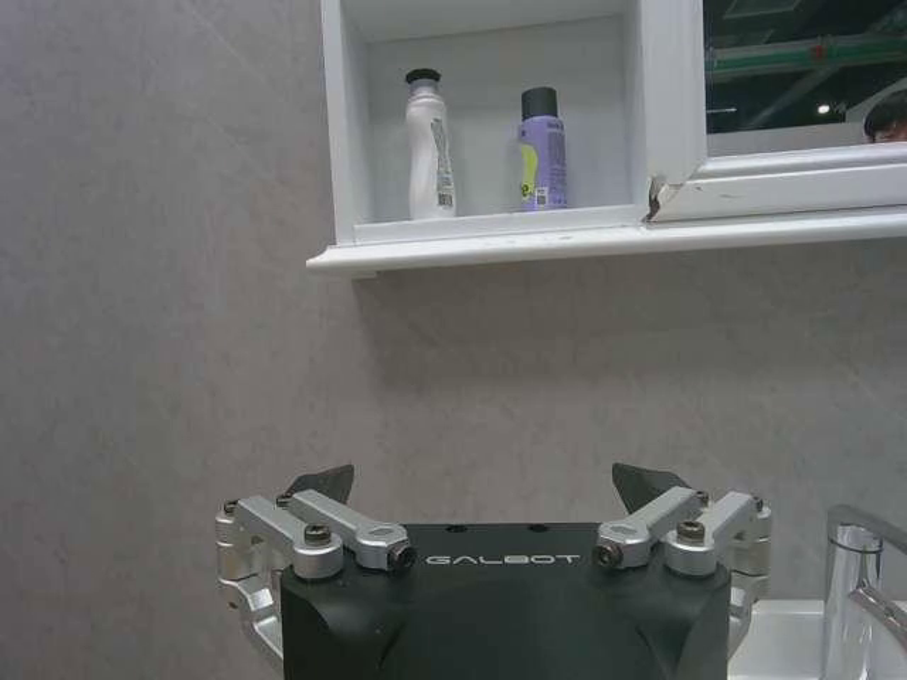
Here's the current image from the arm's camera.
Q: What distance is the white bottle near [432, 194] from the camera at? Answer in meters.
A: 0.399 meters
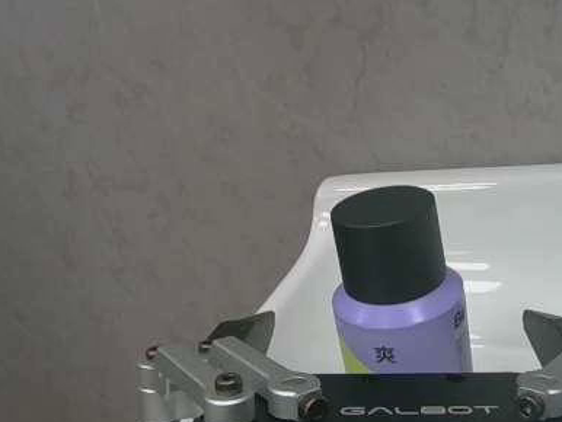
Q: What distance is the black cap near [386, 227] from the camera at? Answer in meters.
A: 0.168 meters
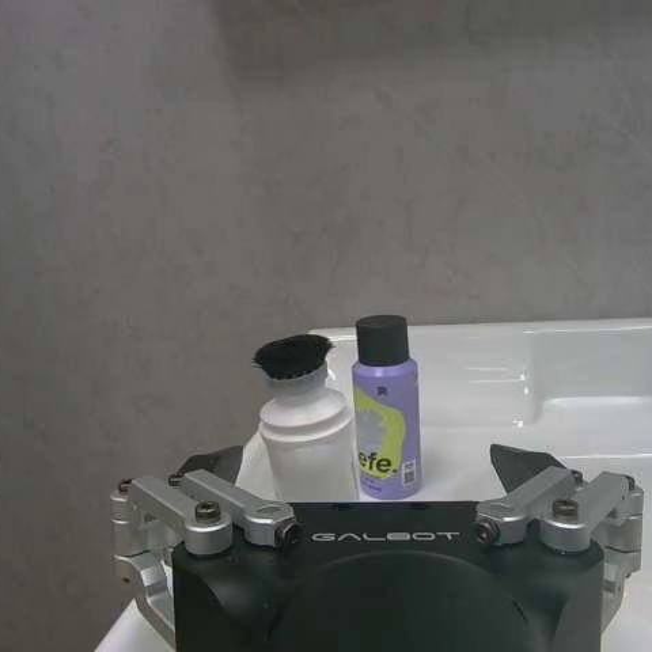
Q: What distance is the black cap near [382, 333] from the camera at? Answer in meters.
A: 0.340 meters
